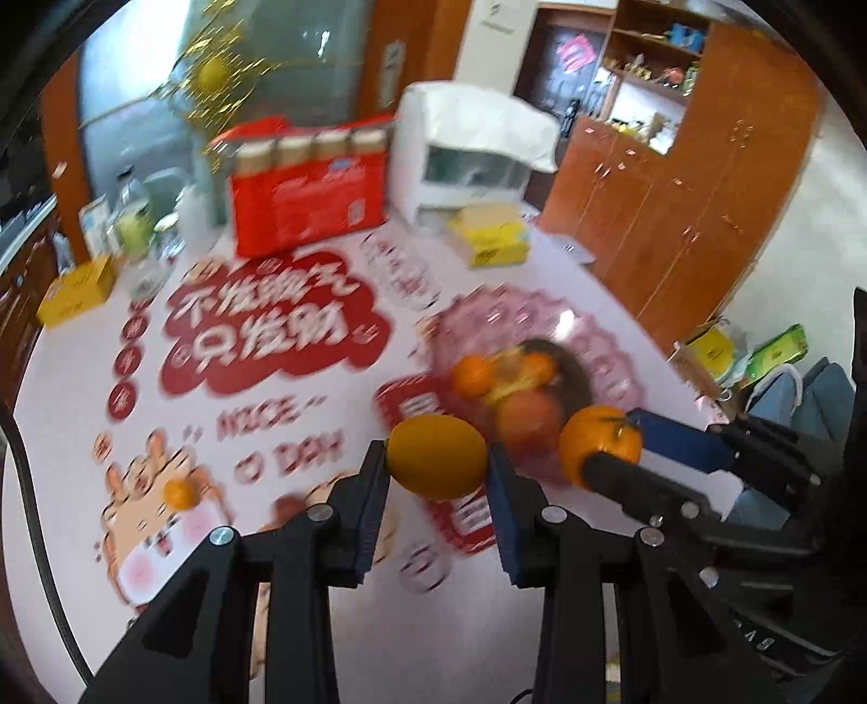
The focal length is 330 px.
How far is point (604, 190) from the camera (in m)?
1.62
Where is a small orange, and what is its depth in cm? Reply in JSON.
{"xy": [474, 372], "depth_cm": 31.6}
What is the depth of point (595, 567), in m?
0.06
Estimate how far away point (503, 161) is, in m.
0.54
